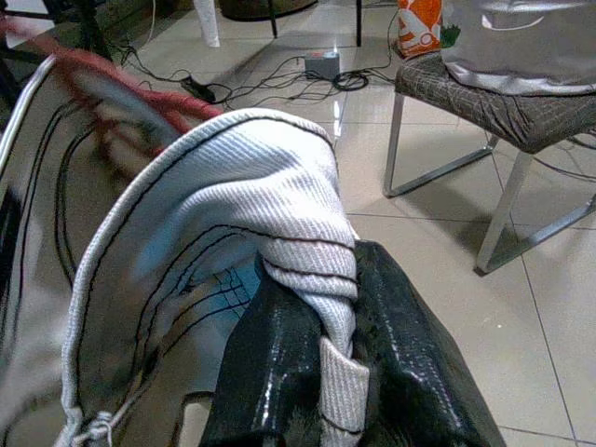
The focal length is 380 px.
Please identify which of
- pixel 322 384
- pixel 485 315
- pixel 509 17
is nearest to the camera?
pixel 322 384

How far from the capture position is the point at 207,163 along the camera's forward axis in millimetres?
71

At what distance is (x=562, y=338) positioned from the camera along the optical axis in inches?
32.94

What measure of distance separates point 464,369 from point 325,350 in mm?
22

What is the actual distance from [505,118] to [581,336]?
52.2cm

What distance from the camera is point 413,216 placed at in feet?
3.755

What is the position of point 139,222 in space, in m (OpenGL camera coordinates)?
(-0.032, 0.000, -0.076)

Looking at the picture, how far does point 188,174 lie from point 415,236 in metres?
1.082

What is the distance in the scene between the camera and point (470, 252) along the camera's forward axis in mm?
1024

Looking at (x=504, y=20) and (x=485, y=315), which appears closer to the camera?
(x=504, y=20)

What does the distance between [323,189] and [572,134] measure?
32.86 inches

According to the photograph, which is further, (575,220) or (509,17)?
(575,220)

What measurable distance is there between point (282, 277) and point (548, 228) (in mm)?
1177

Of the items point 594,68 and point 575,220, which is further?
point 575,220

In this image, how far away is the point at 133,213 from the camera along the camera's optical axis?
0.075m

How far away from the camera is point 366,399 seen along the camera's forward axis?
0.062 metres

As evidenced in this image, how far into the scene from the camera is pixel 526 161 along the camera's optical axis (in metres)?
0.727

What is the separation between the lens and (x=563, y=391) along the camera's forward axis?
2.520 feet

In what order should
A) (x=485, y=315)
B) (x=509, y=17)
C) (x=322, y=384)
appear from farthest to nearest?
(x=485, y=315) → (x=509, y=17) → (x=322, y=384)

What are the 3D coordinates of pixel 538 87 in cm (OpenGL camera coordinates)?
(46.8, 26.0, -72.7)

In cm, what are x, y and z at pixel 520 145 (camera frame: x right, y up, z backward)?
(42.0, 14.2, -70.7)

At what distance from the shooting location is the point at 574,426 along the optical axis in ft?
2.385

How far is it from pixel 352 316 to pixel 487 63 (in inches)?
33.40
